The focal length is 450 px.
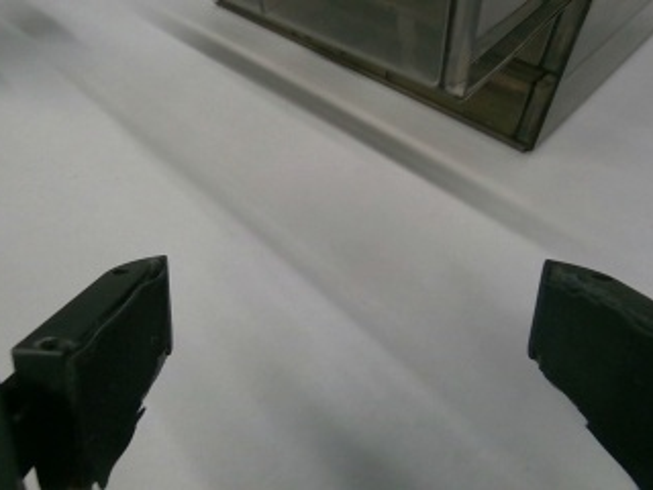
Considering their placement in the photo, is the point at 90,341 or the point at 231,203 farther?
the point at 231,203

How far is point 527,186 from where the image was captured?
188 mm

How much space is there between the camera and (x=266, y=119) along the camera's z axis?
226 millimetres

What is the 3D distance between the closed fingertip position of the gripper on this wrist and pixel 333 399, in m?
0.053

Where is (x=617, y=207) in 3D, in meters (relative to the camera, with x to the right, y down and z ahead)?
(0.114, -0.015, 0.179)

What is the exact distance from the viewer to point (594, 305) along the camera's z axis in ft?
0.257

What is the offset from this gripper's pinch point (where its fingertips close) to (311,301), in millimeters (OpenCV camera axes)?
(-9, 14, 51)

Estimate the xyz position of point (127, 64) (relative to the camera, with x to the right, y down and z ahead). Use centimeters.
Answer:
(-12.3, -11.2, 26.8)

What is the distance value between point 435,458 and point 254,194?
0.125 metres

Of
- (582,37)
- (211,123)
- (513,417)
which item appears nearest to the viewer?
(513,417)

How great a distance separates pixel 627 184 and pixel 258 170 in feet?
0.510

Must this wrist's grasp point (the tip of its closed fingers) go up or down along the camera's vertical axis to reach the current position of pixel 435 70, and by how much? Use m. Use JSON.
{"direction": "up", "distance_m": 0.051}

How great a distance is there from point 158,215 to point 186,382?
80 mm

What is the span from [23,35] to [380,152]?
27.9 centimetres

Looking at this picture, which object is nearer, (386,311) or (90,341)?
(90,341)

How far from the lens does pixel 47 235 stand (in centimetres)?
19.2

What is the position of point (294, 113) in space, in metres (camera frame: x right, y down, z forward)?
(-0.016, -0.068, 0.227)

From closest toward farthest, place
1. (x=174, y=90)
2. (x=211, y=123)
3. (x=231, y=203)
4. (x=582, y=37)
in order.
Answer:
1. (x=582, y=37)
2. (x=231, y=203)
3. (x=211, y=123)
4. (x=174, y=90)

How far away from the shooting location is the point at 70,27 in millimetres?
302

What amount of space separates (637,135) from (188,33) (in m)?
0.257

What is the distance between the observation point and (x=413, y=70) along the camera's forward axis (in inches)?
4.73

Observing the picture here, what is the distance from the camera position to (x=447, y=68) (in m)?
0.111

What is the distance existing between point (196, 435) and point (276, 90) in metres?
0.177

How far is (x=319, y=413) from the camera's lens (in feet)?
0.462

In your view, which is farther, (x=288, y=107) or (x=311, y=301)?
(x=288, y=107)

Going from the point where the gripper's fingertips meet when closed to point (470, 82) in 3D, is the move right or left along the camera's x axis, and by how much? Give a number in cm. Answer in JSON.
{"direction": "right", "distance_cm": 3.4}

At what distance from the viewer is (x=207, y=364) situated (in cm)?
15.2
